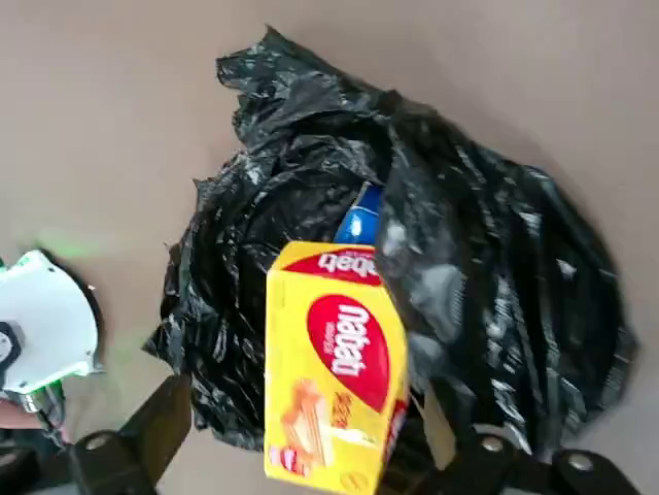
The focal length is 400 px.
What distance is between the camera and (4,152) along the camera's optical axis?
527mm

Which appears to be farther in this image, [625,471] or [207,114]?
[207,114]

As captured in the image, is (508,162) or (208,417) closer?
(508,162)

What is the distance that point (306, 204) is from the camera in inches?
13.31

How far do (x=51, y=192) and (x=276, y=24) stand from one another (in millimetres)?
387

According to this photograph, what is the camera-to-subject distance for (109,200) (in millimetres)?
465

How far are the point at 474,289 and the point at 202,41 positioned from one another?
30.5 cm

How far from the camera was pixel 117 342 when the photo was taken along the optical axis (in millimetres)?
544

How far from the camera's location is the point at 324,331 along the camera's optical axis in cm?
25.2

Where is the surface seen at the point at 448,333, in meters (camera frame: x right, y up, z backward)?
(0.052, -0.036, -0.178)

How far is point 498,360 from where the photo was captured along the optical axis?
0.886ft

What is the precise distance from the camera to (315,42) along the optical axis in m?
0.300

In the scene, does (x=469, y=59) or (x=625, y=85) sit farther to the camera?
(x=469, y=59)

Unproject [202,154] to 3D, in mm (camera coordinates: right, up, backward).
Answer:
(-124, 95, -383)

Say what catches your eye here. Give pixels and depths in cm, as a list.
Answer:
- blue packet (358, 218): 25.4 cm

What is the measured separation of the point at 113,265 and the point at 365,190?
379 mm

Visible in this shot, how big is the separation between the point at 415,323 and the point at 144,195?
0.361 metres

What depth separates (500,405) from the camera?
10.97 inches
